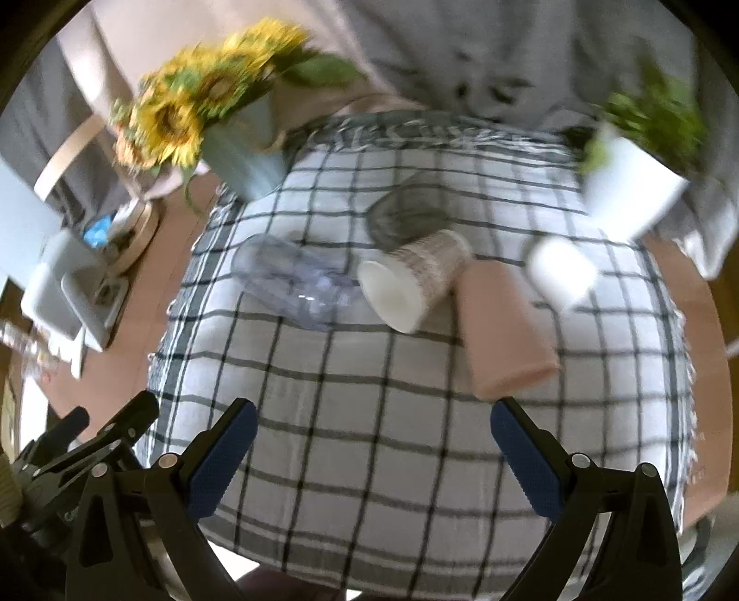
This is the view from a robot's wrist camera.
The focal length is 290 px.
Depth reading at the spot at (335,175)? (Unit: cm) No need to be exact. Leave out the unit.
Answer: 41
Need depth of the spot at (331,390) from the camera. (Unit: cm) No need to be exact. Leave out the unit.
Answer: 26
Calculate the distance from the spot at (206,482) to the spot at (416,108). (Unit: cm) No need to be exact. Leave out the unit.
Answer: 54
does the camera sit more than 30 centimeters from the spot at (423,308)
Yes or no?
Answer: No.
Which one is less deep in the scene, the spot at (479,407) or the spot at (416,108)?
Answer: spot at (479,407)
What's the z-distance of the spot at (495,137) from the camera? (Unit: cm) No need to be exact. Leave out the unit.
Answer: 39
From the spot at (331,390), how far is the spot at (479,407)? (Unit: cm) No need to be exact. Leave out the unit.
Answer: 14
